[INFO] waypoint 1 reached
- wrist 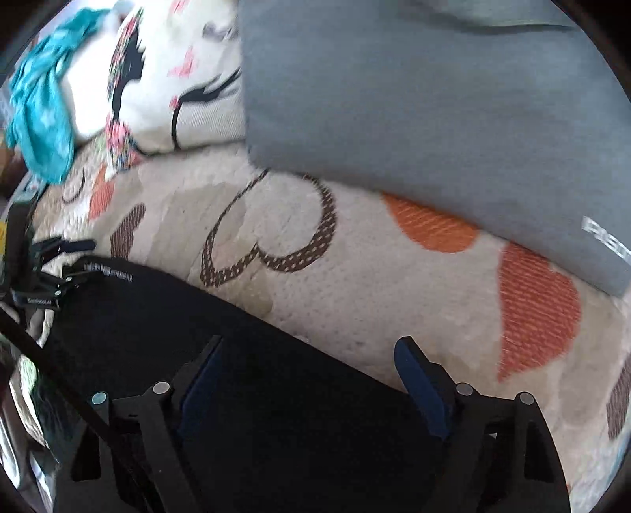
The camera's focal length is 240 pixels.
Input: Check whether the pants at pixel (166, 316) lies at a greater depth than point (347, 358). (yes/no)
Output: Yes.
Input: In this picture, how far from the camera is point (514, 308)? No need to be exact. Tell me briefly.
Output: The range from the camera to point (514, 308) is 108 millimeters.
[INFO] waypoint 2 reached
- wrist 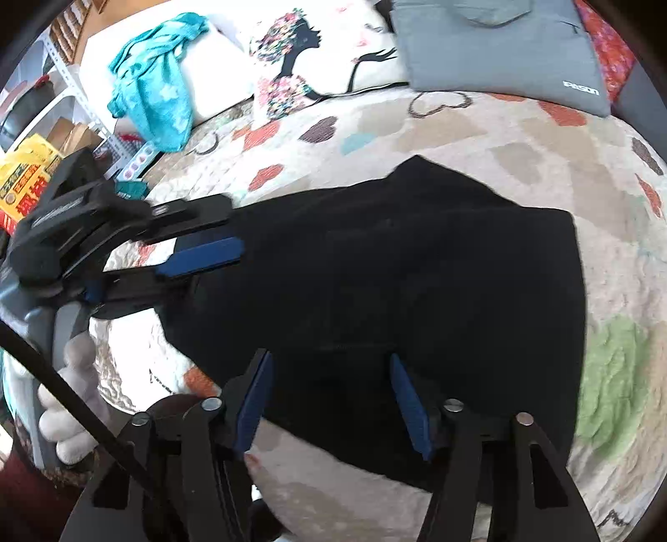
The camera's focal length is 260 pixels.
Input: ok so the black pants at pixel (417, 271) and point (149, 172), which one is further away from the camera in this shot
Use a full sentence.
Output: Between the black pants at pixel (417, 271) and point (149, 172), the one lying at greater depth is point (149, 172).
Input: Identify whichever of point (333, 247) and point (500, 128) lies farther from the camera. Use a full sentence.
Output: When point (333, 247) and point (500, 128) are compared by camera distance, the farther is point (500, 128).
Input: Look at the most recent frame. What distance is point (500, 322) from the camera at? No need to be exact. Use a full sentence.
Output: The distance between the camera and point (500, 322) comes out to 119 millimeters.
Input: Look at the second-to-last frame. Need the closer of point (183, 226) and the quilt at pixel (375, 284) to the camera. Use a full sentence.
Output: Between point (183, 226) and the quilt at pixel (375, 284), the lens is nearest to the quilt at pixel (375, 284).
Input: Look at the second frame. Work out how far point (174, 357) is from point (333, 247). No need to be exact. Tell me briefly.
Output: Point (174, 357) and point (333, 247) sit about 220 millimeters from each other.
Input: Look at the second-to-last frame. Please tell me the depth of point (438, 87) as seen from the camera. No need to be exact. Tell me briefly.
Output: The range from the camera to point (438, 87) is 96 millimeters.
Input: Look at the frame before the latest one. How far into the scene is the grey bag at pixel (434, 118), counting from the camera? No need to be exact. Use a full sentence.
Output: The grey bag at pixel (434, 118) lies at roughly 110 millimeters from the camera.
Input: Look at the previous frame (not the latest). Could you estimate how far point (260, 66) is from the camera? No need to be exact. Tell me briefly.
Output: Point (260, 66) sits 134 millimeters from the camera.
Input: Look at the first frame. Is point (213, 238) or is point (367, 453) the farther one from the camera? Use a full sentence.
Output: Of point (213, 238) and point (367, 453), the one sitting further away is point (213, 238).
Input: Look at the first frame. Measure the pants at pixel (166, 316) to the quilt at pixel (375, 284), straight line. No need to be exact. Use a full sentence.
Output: The actual distance between the pants at pixel (166, 316) and the quilt at pixel (375, 284) is close to 141 millimeters.
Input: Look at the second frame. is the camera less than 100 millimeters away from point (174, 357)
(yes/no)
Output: No.
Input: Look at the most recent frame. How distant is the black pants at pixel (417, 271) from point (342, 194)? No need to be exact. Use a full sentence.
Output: A straight line from point (342, 194) to the black pants at pixel (417, 271) would be 95 millimeters long.
